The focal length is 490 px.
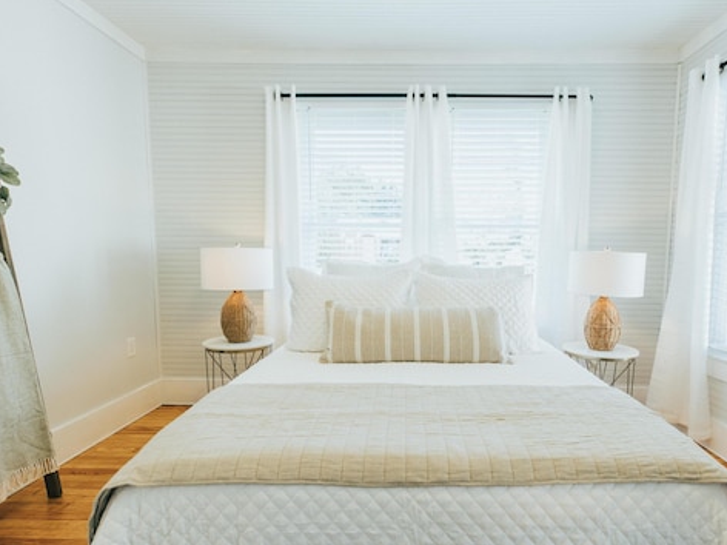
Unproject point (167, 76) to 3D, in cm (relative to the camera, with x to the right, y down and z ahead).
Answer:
(-132, -133, 354)

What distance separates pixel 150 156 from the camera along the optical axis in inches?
141

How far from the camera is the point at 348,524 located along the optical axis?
1.18m

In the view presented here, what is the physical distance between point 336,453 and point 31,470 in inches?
67.4

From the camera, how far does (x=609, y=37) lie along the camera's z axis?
2993mm

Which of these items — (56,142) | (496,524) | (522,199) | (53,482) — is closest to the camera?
(496,524)

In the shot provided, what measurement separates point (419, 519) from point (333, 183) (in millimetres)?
2613

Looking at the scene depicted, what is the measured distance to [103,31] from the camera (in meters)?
3.16

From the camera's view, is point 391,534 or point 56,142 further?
point 56,142

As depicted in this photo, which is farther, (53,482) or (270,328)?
(270,328)

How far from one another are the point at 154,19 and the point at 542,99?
8.05 feet

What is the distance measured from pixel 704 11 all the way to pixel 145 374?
4154 millimetres

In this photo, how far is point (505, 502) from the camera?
1.14m

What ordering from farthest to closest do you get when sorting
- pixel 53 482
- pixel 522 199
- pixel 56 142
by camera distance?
pixel 522 199, pixel 56 142, pixel 53 482

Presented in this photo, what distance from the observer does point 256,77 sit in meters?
3.47

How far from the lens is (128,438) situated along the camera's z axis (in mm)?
3086

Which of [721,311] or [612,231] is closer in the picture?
[721,311]

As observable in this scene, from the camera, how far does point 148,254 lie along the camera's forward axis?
359 centimetres

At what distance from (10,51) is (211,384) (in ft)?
7.25

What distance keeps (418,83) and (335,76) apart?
0.57 m

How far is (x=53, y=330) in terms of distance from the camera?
274cm

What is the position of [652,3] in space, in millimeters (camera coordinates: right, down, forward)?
(1565, -1451, 2580)

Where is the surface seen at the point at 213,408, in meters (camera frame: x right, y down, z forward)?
(-0.48, 0.44, 1.62)
